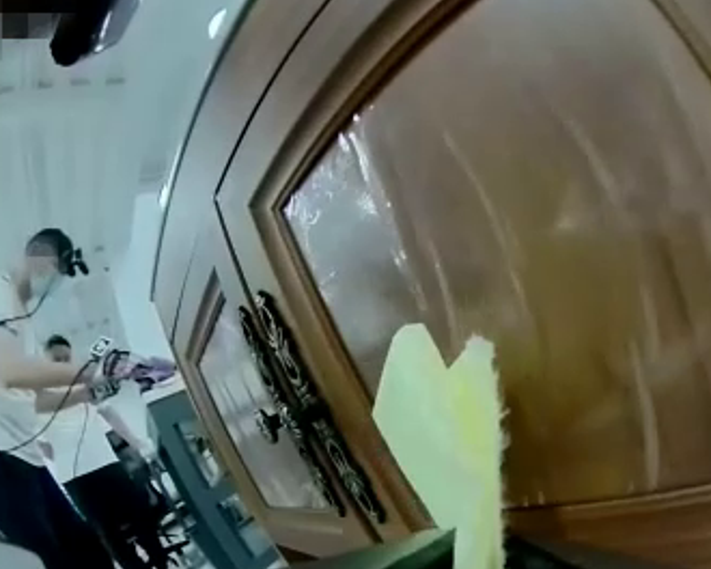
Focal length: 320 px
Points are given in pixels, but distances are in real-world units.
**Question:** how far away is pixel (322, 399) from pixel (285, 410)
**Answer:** approx. 0.020 m

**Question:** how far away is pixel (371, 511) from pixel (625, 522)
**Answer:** approx. 0.131 m

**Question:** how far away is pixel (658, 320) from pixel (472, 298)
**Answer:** approx. 0.058 m

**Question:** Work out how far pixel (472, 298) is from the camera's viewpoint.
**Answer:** approx. 0.104 m

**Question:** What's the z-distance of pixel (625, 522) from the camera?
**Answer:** approx. 0.062 m

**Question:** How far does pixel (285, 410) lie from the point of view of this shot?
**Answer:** approx. 0.170 m

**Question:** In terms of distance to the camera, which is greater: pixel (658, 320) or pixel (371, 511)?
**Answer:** pixel (371, 511)

